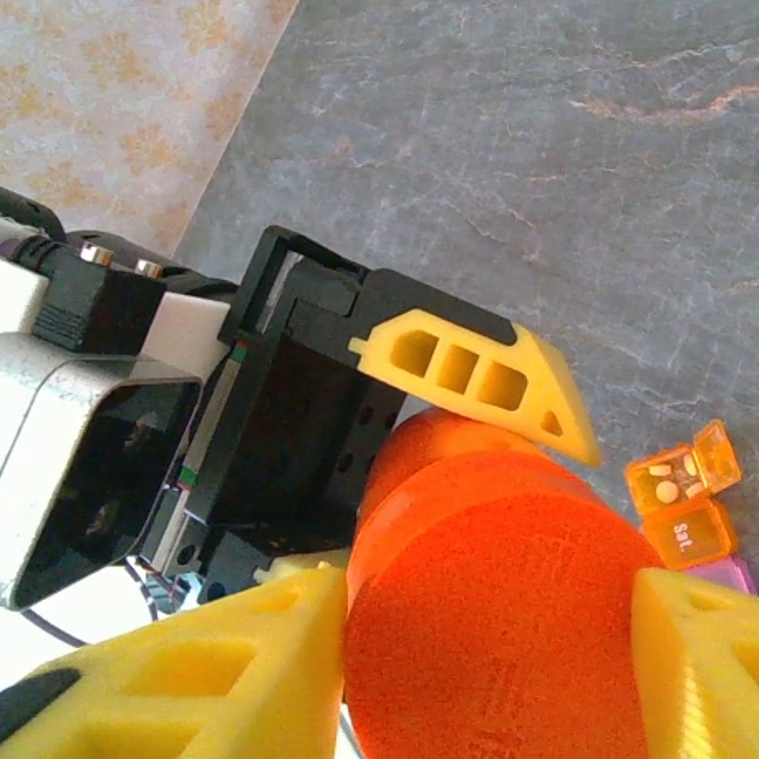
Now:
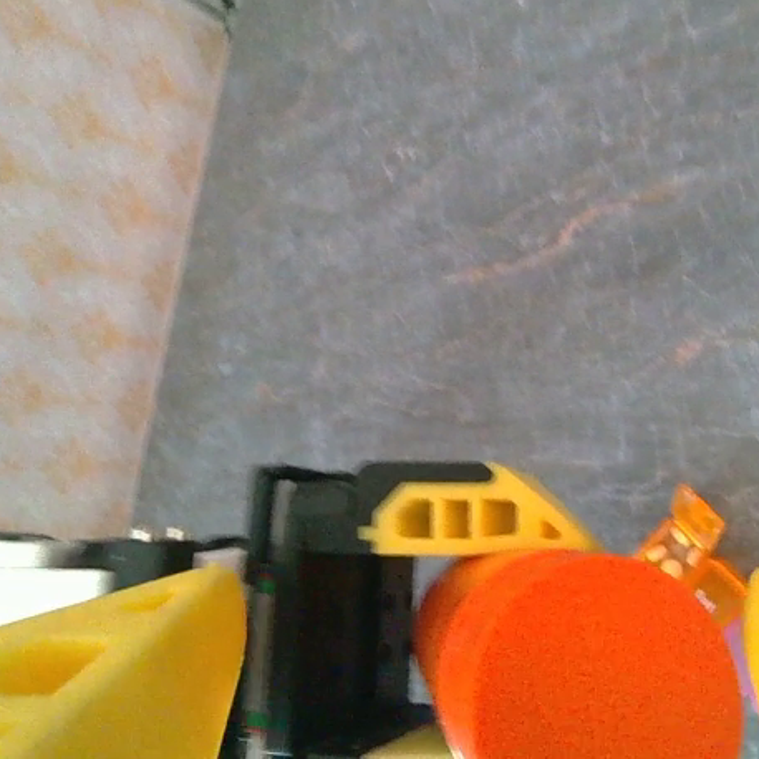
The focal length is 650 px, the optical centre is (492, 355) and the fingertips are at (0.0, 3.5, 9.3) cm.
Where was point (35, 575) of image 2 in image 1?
out of view
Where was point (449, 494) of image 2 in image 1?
[461, 342]
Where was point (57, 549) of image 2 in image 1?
out of view
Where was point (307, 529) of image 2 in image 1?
[300, 314]
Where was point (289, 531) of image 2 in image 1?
[280, 307]
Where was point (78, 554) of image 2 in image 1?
[16, 246]
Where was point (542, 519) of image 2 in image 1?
[549, 408]
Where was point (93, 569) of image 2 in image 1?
[30, 271]
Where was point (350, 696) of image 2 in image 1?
[295, 492]
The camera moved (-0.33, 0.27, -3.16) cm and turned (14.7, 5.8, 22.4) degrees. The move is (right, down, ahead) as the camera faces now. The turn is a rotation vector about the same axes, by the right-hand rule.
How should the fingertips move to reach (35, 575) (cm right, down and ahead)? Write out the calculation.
In image 1: out of view, so can't triangulate
Depth by eye ≈ 13.1 cm
Right of the camera = (x − centre x) × depth / focal length = (35 − 492) × 13.1 / 650 = -9.2 cm
Down from the camera = (y − centre y) × depth / focal length = (575 − 355) × 13.1 / 650 = 4.4 cm
From the fingertips = (right, down, depth) − fingertips = (-9.2, 4.4, 13.1) − (0.0, 3.5, 9.3) = (-9.2, 0.9, 3.8) cm
Between the fingers? no
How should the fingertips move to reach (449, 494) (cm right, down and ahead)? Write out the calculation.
In image 1: (461, 342)
Lens distortion: small
With the camera's turn undone = (461, 342) rotated by (-14.7, -5.8, -22.4) degrees = (424, 535)
Parallax in y = 535 − 494 = 41 px
Pixels from centre = 535 − 355 = 180 px
Depth = (focal length × move down − pixels from centre × move ahead) / parallax = (650 × 0.27 − 180 × (-3.16)) / 41 = (175.5 − (-568.8)) / 41 = 744.3 / 41 = 18.2 cm
Right of the camera = (x − centre x) × depth / focal length = (449 − 492) × 18.2 / 650 = -1.2 cm
Down from the camera = (y − centre y) × depth / focal length = (494 − 355) × 18.2 / 650 = 3.9 cm
From the fingertips = (right, down, depth) − fingertips = (-1.2, 3.9, 18.2) − (0.0, 3.5, 9.3) = (-1.2, 0.4, 8.9) cm
Between the fingers? no
